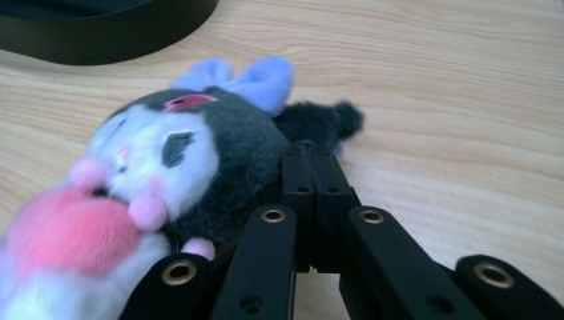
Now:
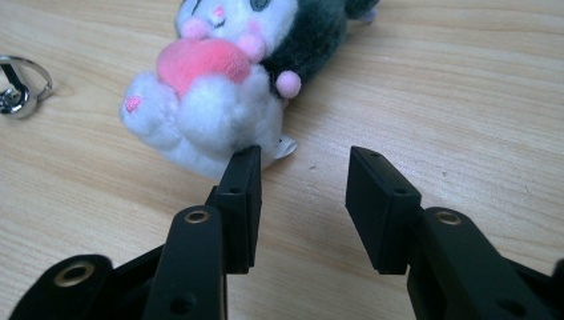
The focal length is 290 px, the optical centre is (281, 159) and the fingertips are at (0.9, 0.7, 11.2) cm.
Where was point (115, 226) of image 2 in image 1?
out of view
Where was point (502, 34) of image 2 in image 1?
[469, 165]
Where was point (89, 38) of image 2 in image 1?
[11, 143]
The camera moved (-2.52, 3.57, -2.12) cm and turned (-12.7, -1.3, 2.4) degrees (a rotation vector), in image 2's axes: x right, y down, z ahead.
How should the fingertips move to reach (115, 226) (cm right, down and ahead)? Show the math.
Match in image 1: out of view, so can't triangulate
Depth by eye ~ 12.7 cm
Right of the camera = (x - centre x) * depth / focal length = (115 - 281) * 12.7 / 290 = -7.3 cm
Down from the camera = (y - centre y) * depth / focal length = (226 - 159) * 12.7 / 290 = 2.9 cm
From the fingertips = (right, down, depth) - fingertips = (-7.3, 2.9, 12.7) - (0.9, 0.7, 11.2) = (-8.2, 2.2, 1.5) cm
If I closed now, would that point be between the fingertips? no
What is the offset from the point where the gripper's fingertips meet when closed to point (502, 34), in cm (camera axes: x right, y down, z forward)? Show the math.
Match in image 1: (469, 165)
Lens distortion: small
Without the rotation = (469, 165) rotated by (12.7, 1.3, -2.4) degrees = (482, 91)
Parallax in y = 91 - 34 = 57 px
Pixels from centre = 91 - 159 = -68 px
Depth = (focal length * move down - pixels from centre * move ahead) / parallax = (290 * 3.57 - (-68) * (-2.12)) / 57 = (1035.3 - 144.16) / 57 = 891.14 / 57 = 15.6 cm
Right of the camera ~ 12.0 cm
Down from the camera ~ -6.9 cm
From the fingertips = (right, down, depth) - fingertips = (12.0, -6.9, 15.6) - (0.9, 0.7, 11.2) = (11.1, -7.6, 4.4) cm
If I closed now, would that point be between the fingertips? no
